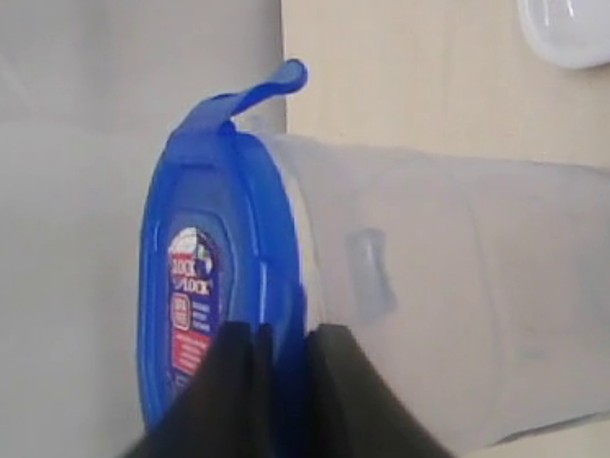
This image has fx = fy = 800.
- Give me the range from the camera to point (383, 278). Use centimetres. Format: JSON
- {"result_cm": 14.5}
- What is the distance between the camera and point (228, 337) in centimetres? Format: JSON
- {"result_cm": 11.0}
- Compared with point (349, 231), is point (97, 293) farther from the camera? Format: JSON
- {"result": true}
